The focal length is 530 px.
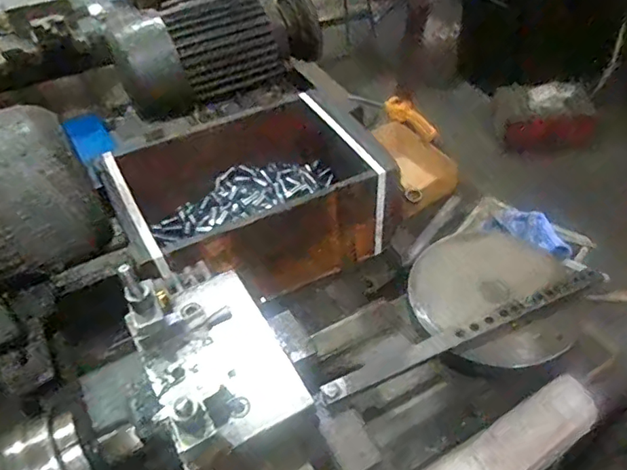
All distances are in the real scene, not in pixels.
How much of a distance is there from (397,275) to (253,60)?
46.8 cm

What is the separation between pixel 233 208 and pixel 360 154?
0.702 feet

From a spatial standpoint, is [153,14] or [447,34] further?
[447,34]

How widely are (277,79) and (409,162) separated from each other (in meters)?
0.282

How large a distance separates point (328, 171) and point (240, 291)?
0.425 m

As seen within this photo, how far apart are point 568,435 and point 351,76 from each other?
201.4 cm

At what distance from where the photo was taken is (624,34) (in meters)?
2.273

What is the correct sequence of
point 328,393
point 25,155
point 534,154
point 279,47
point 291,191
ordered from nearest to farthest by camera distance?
1. point 328,393
2. point 25,155
3. point 291,191
4. point 279,47
5. point 534,154

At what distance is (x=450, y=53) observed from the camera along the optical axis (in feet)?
7.833

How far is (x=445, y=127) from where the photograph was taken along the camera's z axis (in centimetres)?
255.4

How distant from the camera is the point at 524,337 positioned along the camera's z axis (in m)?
0.530

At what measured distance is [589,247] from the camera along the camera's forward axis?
2.389 ft

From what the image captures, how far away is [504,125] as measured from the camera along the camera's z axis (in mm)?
2259

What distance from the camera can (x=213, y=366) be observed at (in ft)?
1.562

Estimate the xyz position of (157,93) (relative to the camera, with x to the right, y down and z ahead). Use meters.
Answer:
(-0.247, -0.226, 0.901)

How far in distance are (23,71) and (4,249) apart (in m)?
0.683

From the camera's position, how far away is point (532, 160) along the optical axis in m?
2.310

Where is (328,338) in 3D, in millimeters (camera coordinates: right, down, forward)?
(18, 116, 581)

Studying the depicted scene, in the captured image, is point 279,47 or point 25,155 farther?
point 279,47

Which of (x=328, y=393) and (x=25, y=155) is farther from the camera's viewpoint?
(x=25, y=155)

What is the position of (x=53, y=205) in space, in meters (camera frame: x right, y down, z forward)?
(-0.281, -0.030, 0.611)

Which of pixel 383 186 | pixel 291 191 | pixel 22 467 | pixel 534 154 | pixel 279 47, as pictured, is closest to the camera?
pixel 22 467

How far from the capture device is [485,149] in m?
2.353
